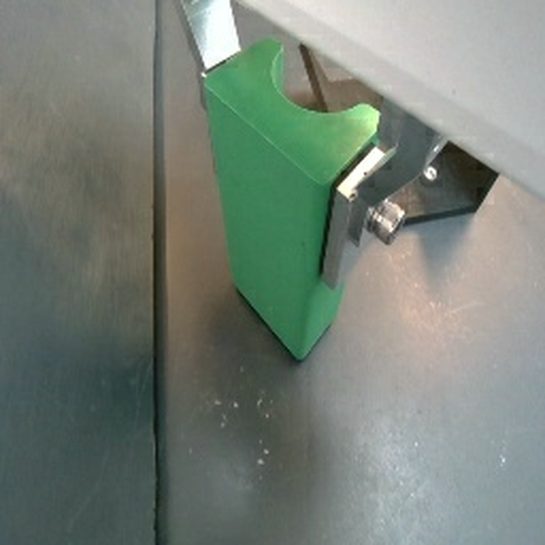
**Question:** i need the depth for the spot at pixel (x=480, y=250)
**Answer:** 222 mm.

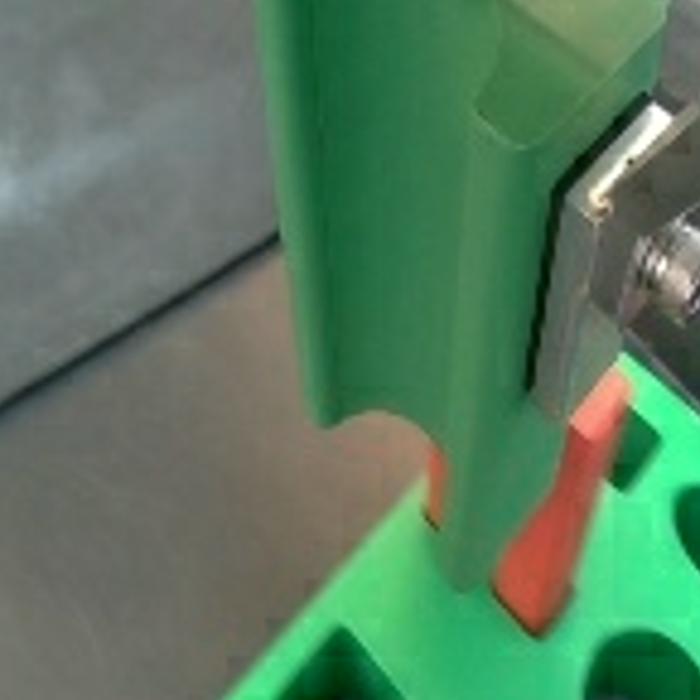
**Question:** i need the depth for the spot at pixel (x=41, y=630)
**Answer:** 358 mm.

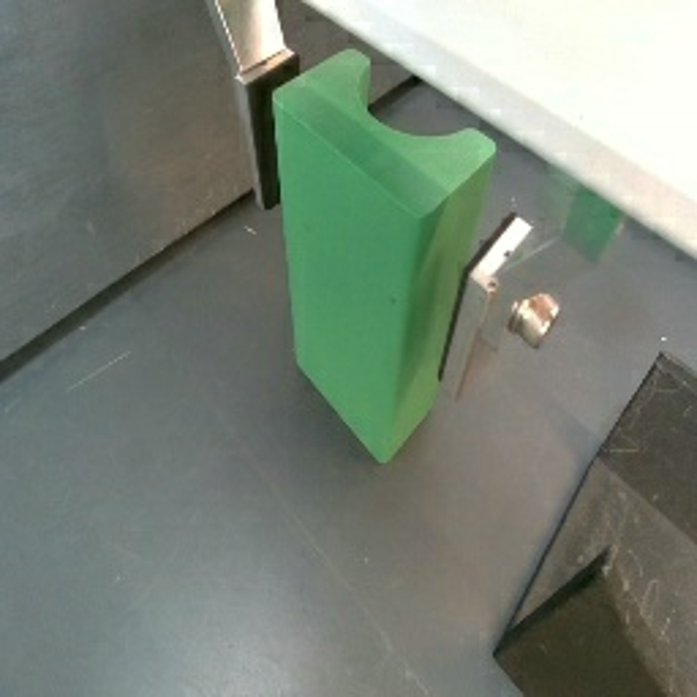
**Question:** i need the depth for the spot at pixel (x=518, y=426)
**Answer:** 190 mm.

